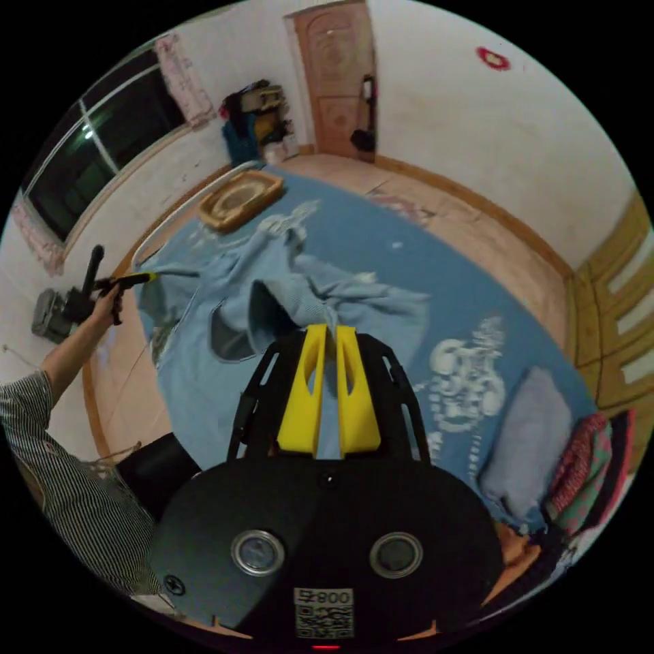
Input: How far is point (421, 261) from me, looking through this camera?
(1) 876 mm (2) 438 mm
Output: (2)
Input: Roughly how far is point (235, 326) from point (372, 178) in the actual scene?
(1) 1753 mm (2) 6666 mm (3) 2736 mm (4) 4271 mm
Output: (1)
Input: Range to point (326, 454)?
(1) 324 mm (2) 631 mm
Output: (1)
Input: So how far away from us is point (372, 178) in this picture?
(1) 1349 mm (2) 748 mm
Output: (1)
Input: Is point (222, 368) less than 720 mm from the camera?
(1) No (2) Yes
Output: (2)
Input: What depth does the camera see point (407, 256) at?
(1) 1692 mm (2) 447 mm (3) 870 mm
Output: (2)
